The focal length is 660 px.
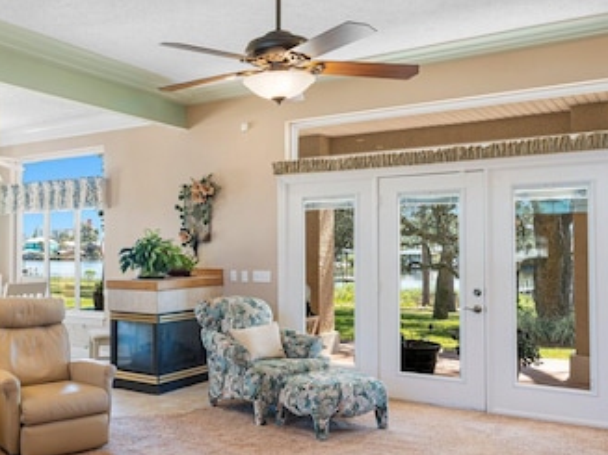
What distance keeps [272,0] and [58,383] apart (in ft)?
9.84

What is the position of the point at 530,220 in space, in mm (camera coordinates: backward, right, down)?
(-5634, 1759, -54)

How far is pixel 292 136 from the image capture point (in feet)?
21.8

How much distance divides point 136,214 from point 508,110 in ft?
13.5

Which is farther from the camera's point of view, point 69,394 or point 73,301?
point 73,301

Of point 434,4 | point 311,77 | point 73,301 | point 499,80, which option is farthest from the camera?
point 73,301

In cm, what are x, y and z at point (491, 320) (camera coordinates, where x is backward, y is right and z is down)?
(-571, 149, 76)

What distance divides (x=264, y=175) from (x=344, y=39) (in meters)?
3.58

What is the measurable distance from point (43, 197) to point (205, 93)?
3.09 metres

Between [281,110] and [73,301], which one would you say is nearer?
[281,110]

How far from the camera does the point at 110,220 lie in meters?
7.86

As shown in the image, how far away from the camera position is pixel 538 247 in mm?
5597

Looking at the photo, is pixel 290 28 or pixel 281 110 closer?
pixel 290 28

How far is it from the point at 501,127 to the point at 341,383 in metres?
2.71

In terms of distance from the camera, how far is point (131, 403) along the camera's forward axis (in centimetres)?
555

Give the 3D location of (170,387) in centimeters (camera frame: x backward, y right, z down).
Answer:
(-612, -127, 152)

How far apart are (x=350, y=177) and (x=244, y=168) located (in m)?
1.18

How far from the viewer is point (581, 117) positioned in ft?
18.6

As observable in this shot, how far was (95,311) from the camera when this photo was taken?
27.4 ft

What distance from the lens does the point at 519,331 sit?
5.63 m

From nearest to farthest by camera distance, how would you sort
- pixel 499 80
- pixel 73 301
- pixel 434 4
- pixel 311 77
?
pixel 311 77 < pixel 434 4 < pixel 499 80 < pixel 73 301

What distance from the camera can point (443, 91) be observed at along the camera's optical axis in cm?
595

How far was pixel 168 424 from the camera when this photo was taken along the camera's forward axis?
16.2ft
